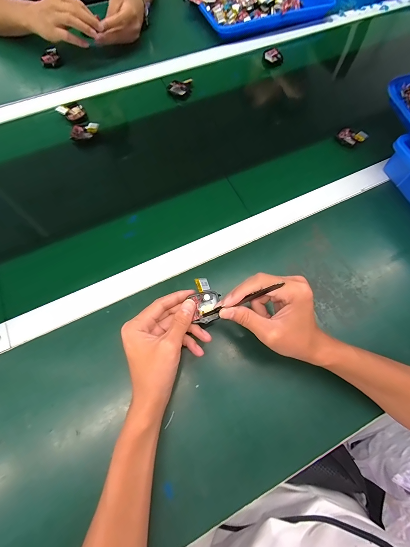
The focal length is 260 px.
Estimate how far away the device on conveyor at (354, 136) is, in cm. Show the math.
Opposite edges: (336, 134), (365, 141)
Real size parallel to the image plane ≈ 5.7 cm
Size in the image = √((365 - 336)² + (141 - 134)²) = 30 px
Distance = focal length · real size / size in the image = 260 · 5.7 / 30 = 49.4 cm
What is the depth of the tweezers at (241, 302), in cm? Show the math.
Opposite edges: (203, 316), (284, 283)
Real size parallel to the image plane ≈ 10.0 cm
Size in the image = √((284 - 203)² + (316 - 283)²) = 87 px
Distance = focal length · real size / size in the image = 260 · 10.0 / 87 = 29.9 cm
